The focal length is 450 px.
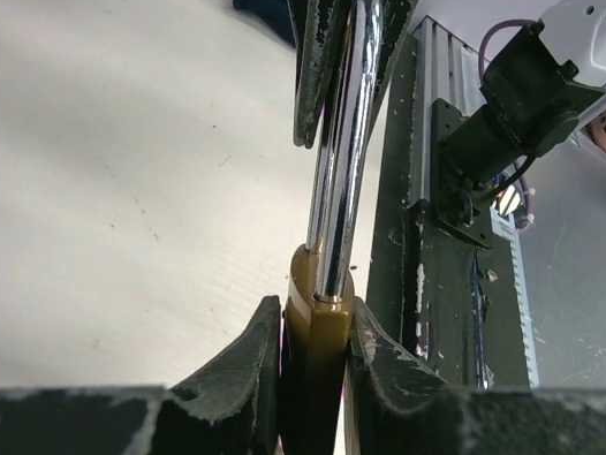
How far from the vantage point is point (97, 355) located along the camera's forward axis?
0.22 meters

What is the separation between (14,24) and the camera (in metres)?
0.30

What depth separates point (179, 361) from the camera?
23.7 cm

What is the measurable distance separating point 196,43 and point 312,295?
34.2 centimetres

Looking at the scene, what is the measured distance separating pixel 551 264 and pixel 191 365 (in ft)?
1.31

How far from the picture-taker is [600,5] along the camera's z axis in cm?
31.9

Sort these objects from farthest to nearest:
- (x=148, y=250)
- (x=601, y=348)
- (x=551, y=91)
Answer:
(x=601, y=348)
(x=551, y=91)
(x=148, y=250)

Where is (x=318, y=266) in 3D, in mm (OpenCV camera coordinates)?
(4, 9, 102)

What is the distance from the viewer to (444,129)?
1.605ft

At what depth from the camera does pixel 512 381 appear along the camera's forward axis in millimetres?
341

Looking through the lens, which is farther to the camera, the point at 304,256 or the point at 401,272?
the point at 401,272

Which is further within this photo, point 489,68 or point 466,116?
point 466,116

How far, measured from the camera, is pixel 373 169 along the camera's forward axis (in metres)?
0.41

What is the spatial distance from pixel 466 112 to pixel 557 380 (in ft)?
1.10

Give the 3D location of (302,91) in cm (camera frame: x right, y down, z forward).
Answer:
(0.0, -3.4, 11.4)

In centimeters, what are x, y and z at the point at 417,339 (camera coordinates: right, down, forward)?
(8.4, 8.2, 32.3)

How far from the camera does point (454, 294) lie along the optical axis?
0.37 meters

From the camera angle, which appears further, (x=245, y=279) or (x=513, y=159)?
(x=513, y=159)

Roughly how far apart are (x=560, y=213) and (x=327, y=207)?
54.3 centimetres

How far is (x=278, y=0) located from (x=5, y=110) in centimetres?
25.4

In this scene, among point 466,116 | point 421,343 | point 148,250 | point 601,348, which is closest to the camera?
point 148,250

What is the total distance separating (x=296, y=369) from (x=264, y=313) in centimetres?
2.3

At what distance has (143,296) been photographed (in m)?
0.25
